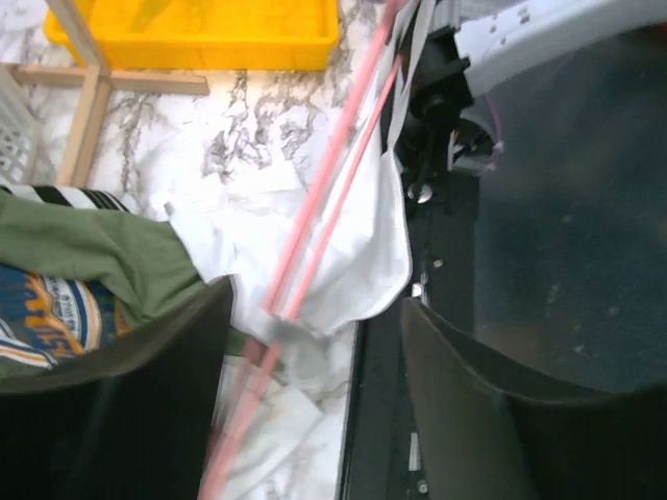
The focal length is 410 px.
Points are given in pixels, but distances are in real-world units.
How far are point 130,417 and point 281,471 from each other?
0.373 metres

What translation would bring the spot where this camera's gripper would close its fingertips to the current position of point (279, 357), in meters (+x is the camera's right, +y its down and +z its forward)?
(-0.052, 0.088, 0.274)

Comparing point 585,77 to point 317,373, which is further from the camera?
point 585,77

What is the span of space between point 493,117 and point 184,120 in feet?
1.411

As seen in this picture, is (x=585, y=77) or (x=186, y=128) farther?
(x=585, y=77)

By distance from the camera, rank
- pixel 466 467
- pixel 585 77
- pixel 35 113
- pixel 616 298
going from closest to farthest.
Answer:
pixel 466 467 → pixel 616 298 → pixel 35 113 → pixel 585 77

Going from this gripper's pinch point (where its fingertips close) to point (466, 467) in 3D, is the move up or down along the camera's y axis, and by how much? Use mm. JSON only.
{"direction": "down", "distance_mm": 26}

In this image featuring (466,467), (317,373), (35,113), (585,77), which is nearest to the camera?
(466,467)

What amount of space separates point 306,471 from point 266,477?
0.131 feet

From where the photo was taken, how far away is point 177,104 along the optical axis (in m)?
0.551

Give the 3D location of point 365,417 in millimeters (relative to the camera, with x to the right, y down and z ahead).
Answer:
(30, 170, 425)

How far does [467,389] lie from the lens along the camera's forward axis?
0.083 m

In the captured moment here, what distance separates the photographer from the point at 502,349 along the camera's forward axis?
461 mm

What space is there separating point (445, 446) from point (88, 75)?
1.937 ft

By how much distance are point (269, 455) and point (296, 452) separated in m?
0.028

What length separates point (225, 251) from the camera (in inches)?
15.91

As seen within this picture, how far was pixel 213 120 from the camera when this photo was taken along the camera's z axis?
54.6 cm

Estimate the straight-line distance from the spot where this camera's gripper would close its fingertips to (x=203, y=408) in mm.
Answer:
52

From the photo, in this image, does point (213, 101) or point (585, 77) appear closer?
point (213, 101)

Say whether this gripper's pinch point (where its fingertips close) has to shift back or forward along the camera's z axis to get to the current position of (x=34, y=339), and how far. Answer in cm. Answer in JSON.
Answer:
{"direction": "forward", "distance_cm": 15.8}

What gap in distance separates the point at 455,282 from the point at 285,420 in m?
0.248

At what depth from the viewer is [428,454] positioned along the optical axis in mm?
122

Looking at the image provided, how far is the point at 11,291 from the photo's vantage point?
0.331 m

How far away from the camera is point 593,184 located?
553 millimetres

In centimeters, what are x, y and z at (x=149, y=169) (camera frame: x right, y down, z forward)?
(-23.6, -10.8, 51.2)

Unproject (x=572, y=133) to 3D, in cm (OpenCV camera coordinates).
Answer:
(34.1, -17.5, 58.2)

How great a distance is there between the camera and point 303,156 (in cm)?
53.7
